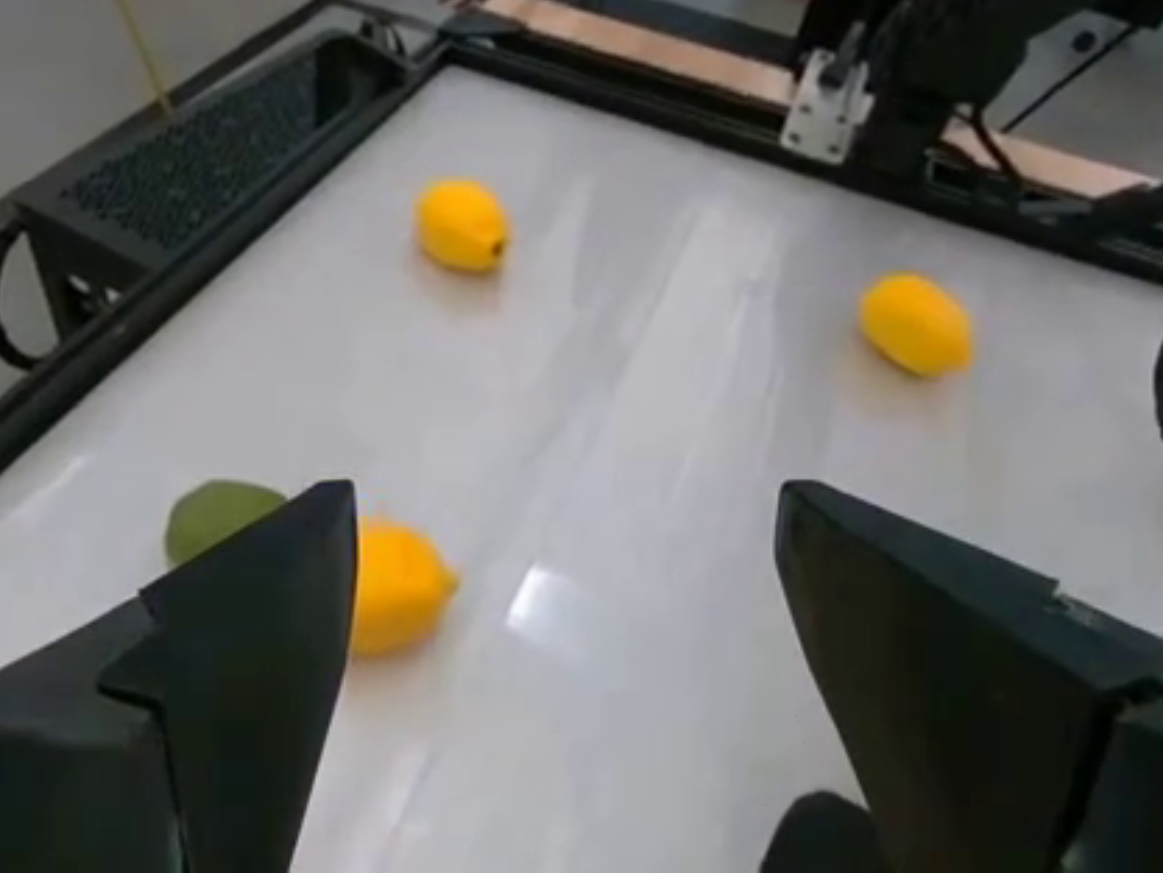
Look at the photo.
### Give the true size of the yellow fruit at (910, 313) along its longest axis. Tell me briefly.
6.7 cm or so.

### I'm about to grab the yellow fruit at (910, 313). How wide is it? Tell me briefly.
About 4.8 cm, judging by the image.

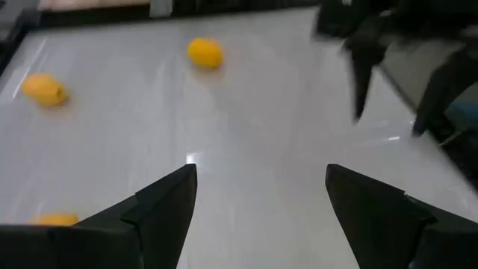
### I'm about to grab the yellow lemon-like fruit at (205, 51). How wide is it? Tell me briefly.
About 6.4 cm, judging by the image.

